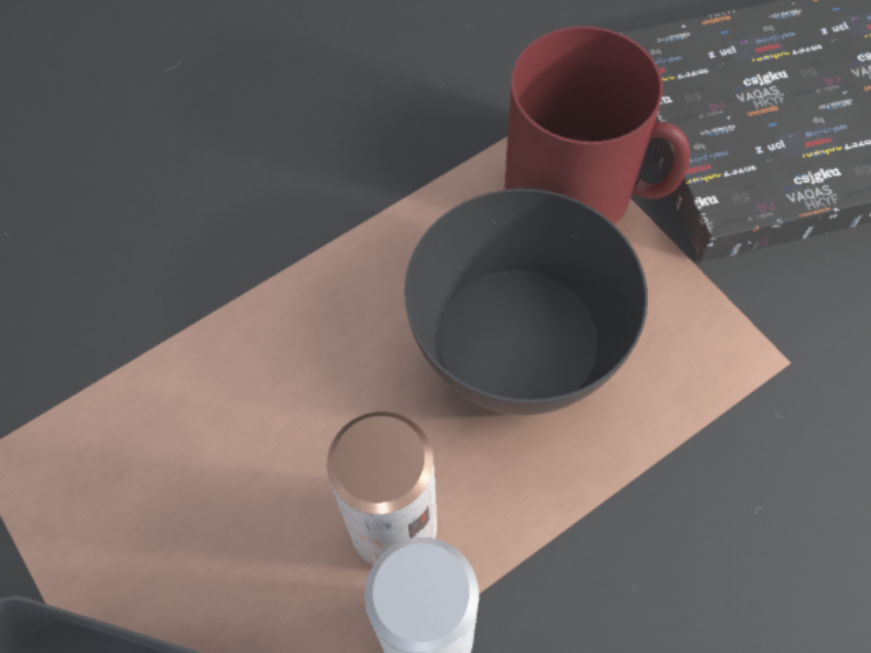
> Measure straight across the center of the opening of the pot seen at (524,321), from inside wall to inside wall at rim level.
14.4 cm
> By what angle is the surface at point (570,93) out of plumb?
1°
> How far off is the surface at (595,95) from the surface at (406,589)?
39.1 cm
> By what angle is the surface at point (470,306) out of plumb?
90°
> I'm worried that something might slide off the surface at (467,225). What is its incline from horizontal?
78°
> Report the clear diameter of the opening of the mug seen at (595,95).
9.2 cm
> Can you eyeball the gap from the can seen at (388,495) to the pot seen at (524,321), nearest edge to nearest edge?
5.1 cm
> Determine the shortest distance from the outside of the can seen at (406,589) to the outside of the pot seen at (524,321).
10.1 cm
